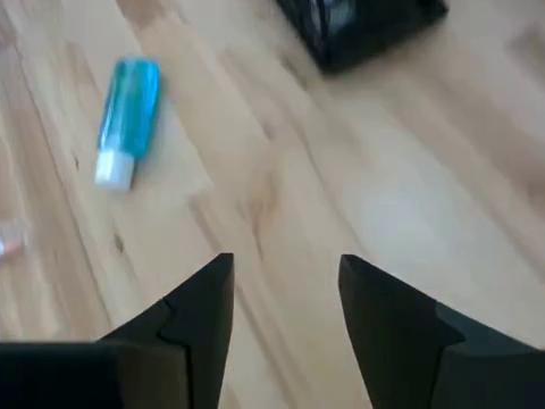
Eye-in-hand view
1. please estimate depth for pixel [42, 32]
approx. 310 millimeters
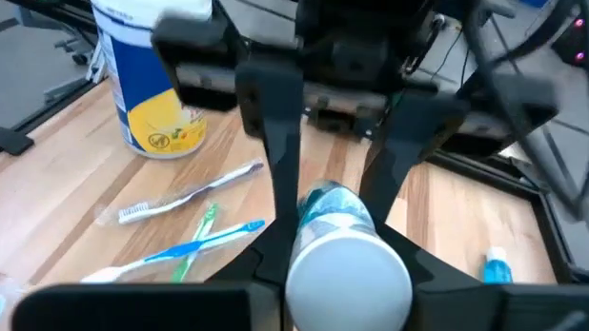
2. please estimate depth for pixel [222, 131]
approx. 464 millimeters
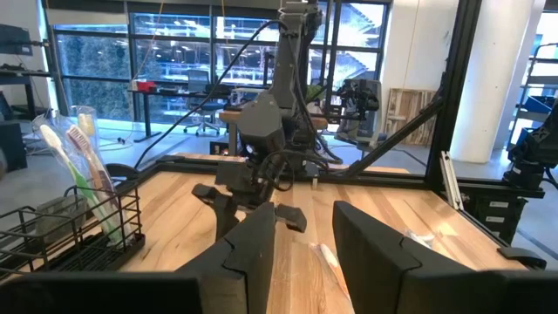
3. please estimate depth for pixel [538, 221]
approx. 2530 millimeters
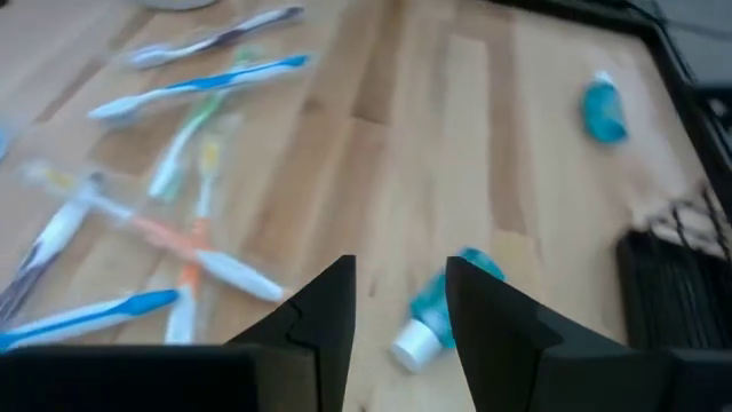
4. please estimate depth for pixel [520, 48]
approx. 452 millimeters
